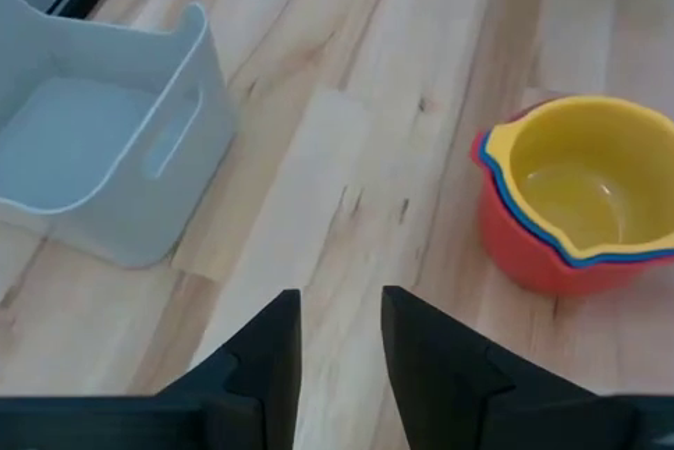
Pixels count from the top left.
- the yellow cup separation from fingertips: 19 cm
